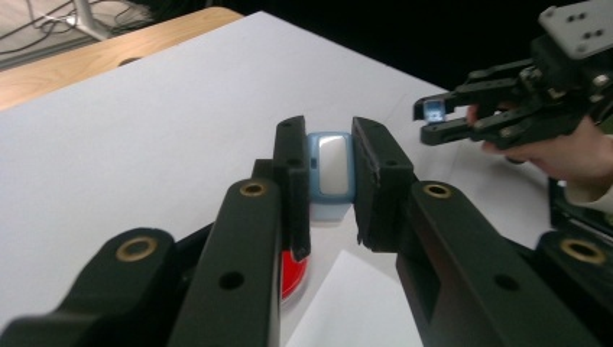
Range to the blue-rimmed insert located at x=330, y=168? [centimeters] Roughly is fine. Approx. 10 cm.
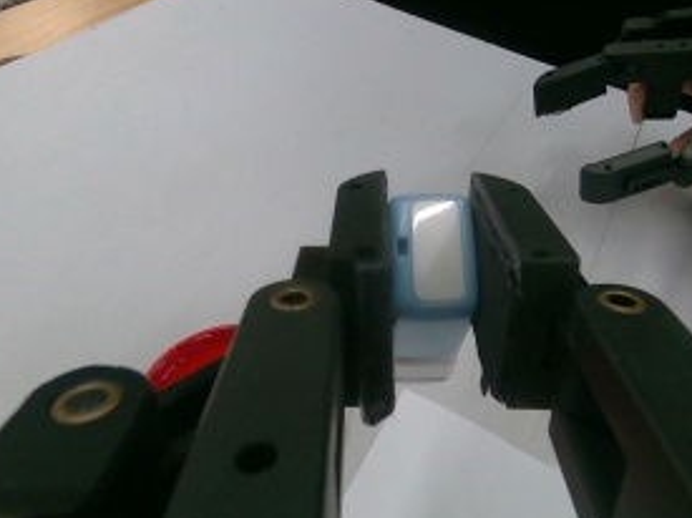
Range to the point at x=391, y=69? [centimeters] Roughly is fine. Approx. 42 cm.
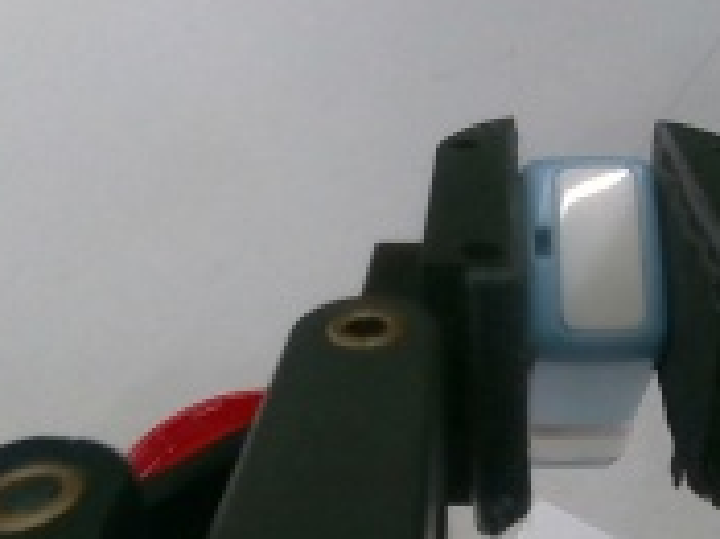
Range to the point at x=327, y=401? [centimeters] Roughly is fine. Approx. 7 cm.
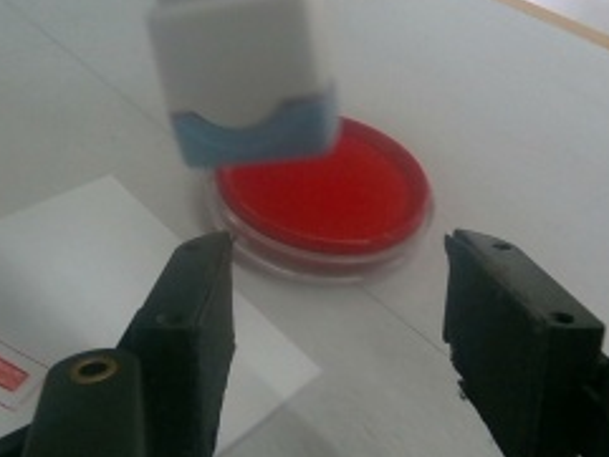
Range to the dish located at x=327, y=200? [centimeters] Roughly is fine. Approx. 18 cm.
